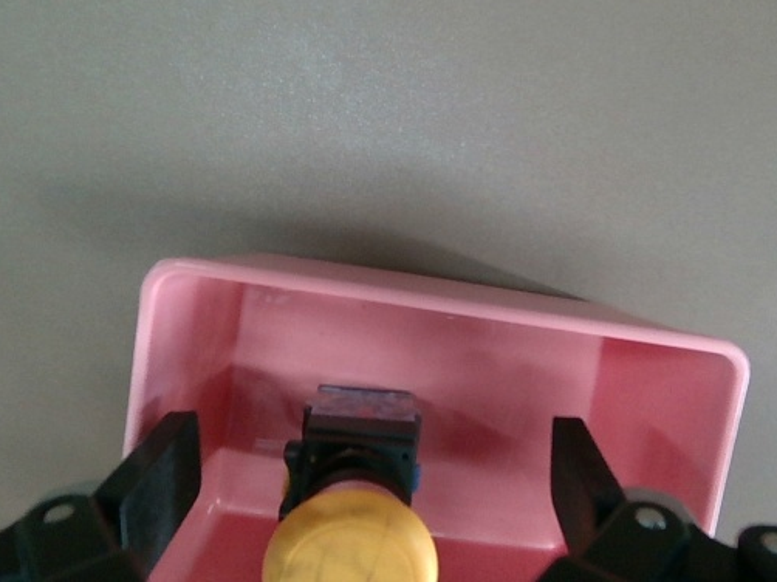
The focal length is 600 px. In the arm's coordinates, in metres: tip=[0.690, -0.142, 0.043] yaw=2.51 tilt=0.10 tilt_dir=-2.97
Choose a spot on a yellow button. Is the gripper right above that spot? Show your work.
Yellow button: at (352, 544)
Spot straight below the gripper: (380, 430)
Error right in the picture ≈ -0.006 m
Error up in the picture ≈ -0.008 m
Picture right, in the arm's axes = (cos(yaw), sin(yaw)) = (cos(2.51), sin(2.51)) = (-0.807, 0.590)
Picture up, in the arm's axes = (-sin(yaw), cos(yaw)) = (-0.590, -0.807)
Move = error right · picture right + error up · picture up = -0.006 · (-0.807, 0.590) + (-0.008) · (-0.590, -0.807) = (0.010, 0.003) m
New position = tip + move = (0.690, -0.142) + (0.010, 0.003) = (0.700, -0.139) m
Length of the move = √(0.010² + 0.003²) = 0.010 m
Lined up (within 0.02 m)? 0.010 < 0.02, so yes
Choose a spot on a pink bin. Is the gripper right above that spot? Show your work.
Pink bin: at (432, 299)
Spot straight below the gripper: (380, 430)
Error right in the picture ≈ 0.013 m
Error up in the picture ≈ 0.040 m
Picture right, in the arm's axes = (cos(yaw), sin(yaw)) = (cos(2.51), sin(2.51)) = (-0.807, 0.590)
Picture up, in the arm's axes = (-sin(yaw), cos(yaw)) = (-0.590, -0.807)
Move = error right · picture right + error up · picture up = 0.013 · (-0.807, 0.590) + 0.040 · (-0.590, -0.807) = (-0.034, -0.025) m
New position = tip + move = (0.690, -0.142) + (-0.034, -0.025) = (0.656, -0.167) m
Length of the move = √((-0.034)² + (-0.025)²) = 0.042 m
Lined up (within 0.02 m)? 0.042 ≥ 0.02, so no
